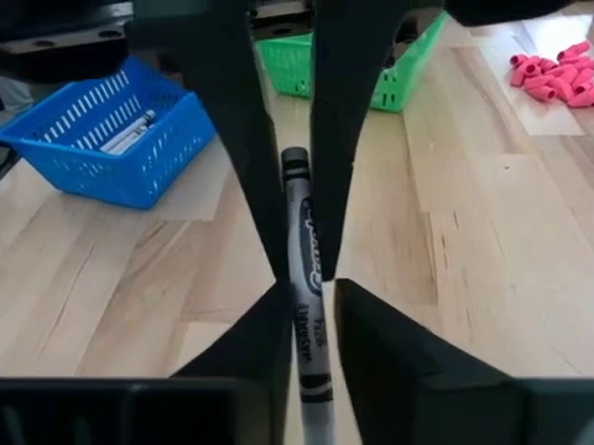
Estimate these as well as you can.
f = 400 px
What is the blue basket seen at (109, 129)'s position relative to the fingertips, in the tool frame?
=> 6.3 in to the left, 0.4 in up and 10.3 in forward
